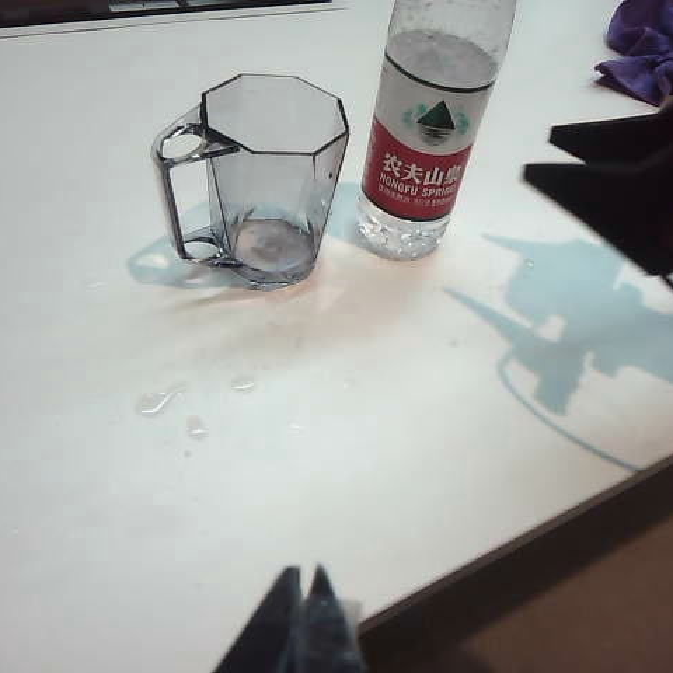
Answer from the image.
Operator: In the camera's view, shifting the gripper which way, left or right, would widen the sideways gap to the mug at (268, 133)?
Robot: right
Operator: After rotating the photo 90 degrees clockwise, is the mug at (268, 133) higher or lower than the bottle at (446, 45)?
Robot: higher
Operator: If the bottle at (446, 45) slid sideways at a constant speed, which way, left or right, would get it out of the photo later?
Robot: left
